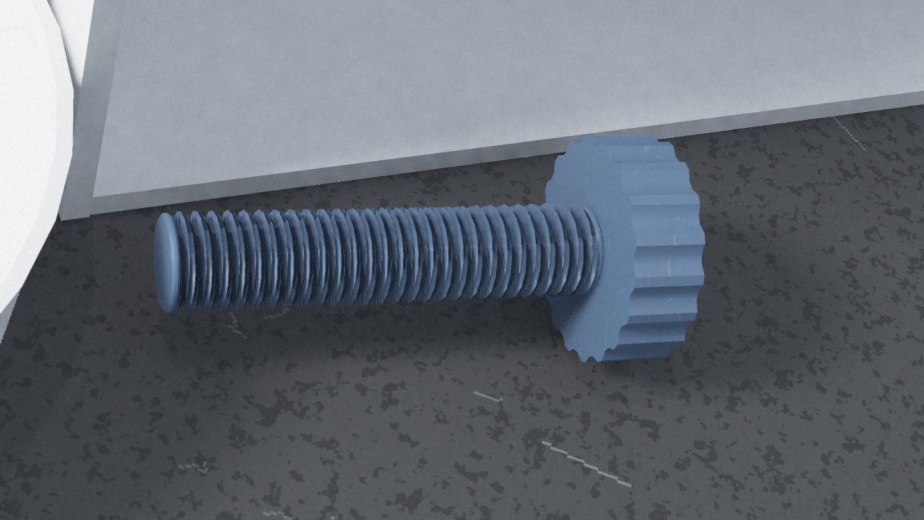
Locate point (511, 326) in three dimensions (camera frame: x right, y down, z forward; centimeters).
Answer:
(1.1, 1.4, 37.0)

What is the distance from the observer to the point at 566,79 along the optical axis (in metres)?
0.412

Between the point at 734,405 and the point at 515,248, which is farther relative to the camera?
the point at 734,405

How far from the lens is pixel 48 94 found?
1.048 ft

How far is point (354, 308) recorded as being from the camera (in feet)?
1.184

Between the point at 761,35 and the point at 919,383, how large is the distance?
0.104m

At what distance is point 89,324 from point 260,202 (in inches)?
1.99

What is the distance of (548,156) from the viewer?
1.325 feet

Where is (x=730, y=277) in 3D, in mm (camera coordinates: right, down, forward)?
(63, 4, 396)

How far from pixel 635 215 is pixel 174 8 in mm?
124

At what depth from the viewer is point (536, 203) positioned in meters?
0.394

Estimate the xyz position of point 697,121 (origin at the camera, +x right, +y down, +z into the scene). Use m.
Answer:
(0.058, -0.034, 0.417)

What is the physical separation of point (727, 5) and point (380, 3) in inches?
3.80

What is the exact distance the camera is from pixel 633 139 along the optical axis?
1.167 ft

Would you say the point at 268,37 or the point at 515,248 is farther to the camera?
the point at 268,37

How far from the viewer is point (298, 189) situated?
376 mm

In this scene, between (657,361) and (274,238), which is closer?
(274,238)

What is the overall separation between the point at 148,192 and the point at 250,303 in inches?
1.70

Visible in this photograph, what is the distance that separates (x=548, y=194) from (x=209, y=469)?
0.099m

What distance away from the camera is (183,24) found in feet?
1.271

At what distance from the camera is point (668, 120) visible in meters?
0.413
